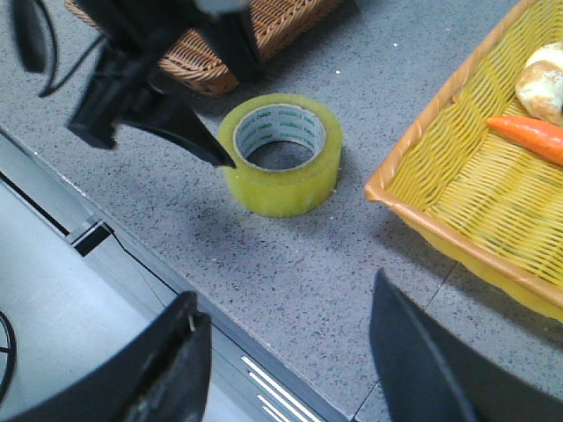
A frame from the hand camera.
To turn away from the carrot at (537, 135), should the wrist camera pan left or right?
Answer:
left
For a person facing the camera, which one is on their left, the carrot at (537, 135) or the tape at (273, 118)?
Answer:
the carrot
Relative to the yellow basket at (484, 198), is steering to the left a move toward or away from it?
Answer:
away from
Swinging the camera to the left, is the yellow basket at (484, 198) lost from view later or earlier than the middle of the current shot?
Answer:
earlier
